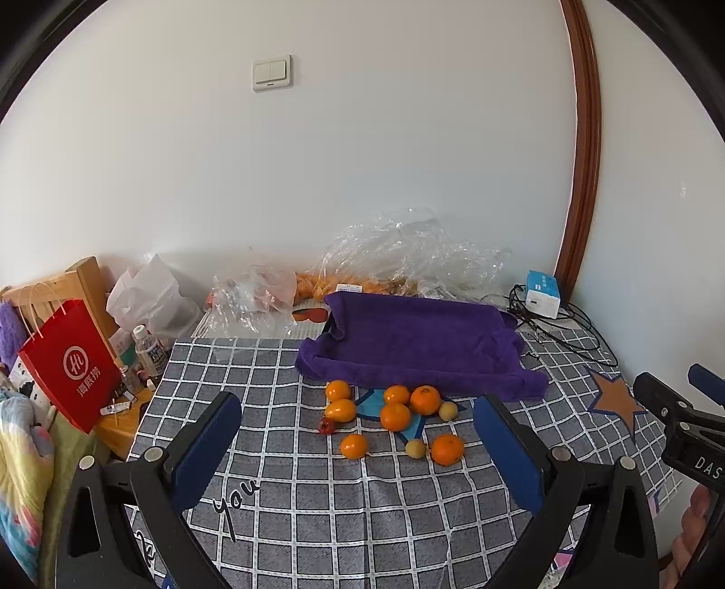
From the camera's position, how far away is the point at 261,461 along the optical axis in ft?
0.969

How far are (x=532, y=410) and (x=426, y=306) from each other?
0.946ft

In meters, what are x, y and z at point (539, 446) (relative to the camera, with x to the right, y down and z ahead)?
(0.057, 0.041, 0.066)

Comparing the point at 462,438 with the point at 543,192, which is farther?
the point at 543,192

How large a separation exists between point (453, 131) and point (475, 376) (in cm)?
52.0

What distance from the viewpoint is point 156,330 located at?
0.536m

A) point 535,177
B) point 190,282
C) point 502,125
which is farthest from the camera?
point 190,282

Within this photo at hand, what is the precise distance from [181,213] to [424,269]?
61.8cm

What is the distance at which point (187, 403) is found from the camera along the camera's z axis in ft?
1.156

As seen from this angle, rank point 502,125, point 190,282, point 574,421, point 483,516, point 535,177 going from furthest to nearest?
point 190,282 > point 535,177 > point 502,125 > point 574,421 > point 483,516

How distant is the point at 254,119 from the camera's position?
18.55 inches

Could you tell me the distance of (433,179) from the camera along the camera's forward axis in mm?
564

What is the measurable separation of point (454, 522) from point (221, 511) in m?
0.260

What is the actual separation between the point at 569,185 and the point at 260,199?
821 mm

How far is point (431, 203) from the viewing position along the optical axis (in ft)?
1.948

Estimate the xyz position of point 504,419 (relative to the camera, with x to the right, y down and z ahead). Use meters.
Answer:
(0.051, 0.037, 0.084)

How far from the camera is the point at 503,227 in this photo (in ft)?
2.043

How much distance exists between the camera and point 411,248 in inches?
24.16

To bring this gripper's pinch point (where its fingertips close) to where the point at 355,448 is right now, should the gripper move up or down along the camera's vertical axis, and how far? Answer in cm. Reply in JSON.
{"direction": "down", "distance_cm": 12.1}

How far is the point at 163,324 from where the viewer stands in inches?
21.68

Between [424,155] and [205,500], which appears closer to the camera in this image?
[205,500]

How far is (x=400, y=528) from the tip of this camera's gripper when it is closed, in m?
0.219

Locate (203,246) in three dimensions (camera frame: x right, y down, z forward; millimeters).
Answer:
(-400, -175, 622)

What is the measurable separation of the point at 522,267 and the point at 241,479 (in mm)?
803

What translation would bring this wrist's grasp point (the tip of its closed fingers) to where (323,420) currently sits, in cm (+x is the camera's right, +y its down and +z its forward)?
(-4.4, 10.0, 20.2)

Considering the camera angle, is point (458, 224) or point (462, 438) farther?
point (458, 224)

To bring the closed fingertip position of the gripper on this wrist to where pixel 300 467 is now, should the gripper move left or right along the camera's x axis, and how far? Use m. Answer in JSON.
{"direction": "left", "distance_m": 0.069}
